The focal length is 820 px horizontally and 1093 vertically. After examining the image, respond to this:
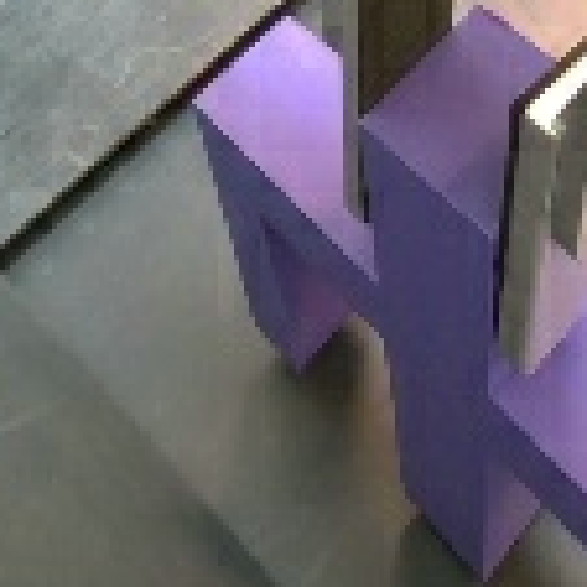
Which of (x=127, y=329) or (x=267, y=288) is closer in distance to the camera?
(x=267, y=288)

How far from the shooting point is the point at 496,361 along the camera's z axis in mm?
161

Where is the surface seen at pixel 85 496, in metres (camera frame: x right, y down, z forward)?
(-0.049, 0.037, 0.201)

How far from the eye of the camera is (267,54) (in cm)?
22.7

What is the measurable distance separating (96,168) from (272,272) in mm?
98

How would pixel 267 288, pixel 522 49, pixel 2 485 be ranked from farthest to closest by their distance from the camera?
pixel 267 288
pixel 2 485
pixel 522 49

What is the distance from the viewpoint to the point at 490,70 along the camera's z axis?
15.7cm

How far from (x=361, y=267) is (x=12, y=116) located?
15.8 centimetres

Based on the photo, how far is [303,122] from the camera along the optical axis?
0.213 metres

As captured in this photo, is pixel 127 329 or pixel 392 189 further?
pixel 127 329

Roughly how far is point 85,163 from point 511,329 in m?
0.199

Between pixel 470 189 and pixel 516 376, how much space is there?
1.50 inches

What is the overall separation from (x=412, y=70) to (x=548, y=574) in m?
0.106

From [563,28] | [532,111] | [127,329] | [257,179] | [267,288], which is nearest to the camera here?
[532,111]

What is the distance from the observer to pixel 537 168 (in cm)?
12.2

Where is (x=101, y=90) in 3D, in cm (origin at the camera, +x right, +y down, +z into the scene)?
(-6.7, -5.3, 30.7)

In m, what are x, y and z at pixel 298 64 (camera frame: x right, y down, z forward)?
(0.002, -0.045, 0.223)

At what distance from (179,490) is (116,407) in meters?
0.037

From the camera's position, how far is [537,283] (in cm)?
13.2

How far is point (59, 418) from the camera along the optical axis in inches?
8.89

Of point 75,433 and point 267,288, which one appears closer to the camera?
point 75,433

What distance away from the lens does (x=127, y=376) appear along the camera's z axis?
0.860 ft

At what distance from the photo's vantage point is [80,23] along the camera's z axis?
12.06 inches
